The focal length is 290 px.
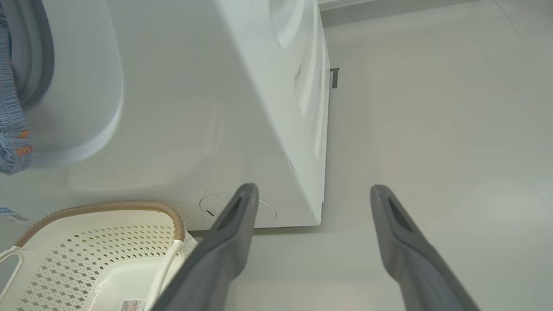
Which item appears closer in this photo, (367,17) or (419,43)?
(419,43)

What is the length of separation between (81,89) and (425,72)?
676mm

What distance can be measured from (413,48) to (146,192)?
73.1 cm

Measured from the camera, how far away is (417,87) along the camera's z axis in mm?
652

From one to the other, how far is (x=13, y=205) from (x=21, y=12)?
41.3cm

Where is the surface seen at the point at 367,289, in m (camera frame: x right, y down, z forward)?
(0.128, 0.191, 0.382)

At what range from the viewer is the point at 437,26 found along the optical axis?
0.81m

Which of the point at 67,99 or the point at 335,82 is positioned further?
the point at 335,82

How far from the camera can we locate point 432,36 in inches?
30.63

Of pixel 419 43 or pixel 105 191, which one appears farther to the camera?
pixel 419 43

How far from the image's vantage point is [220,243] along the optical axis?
8.3 cm

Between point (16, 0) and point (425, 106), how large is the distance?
0.63m

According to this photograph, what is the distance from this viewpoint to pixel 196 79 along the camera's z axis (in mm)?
262

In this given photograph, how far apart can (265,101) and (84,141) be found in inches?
9.61

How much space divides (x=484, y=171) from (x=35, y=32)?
60.2cm

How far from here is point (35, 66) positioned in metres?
0.30

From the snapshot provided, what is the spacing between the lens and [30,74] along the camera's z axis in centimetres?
30.6

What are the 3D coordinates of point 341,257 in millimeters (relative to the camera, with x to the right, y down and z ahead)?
(99, 160, 427)

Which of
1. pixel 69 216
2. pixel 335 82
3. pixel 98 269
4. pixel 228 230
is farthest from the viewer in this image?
pixel 335 82

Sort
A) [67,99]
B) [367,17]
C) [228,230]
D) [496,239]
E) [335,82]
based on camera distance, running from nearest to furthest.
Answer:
[228,230], [67,99], [496,239], [335,82], [367,17]

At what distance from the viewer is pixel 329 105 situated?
2.325 feet

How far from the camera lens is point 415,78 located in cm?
67.7

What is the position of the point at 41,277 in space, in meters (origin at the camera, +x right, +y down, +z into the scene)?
(-0.375, 0.193, 0.456)
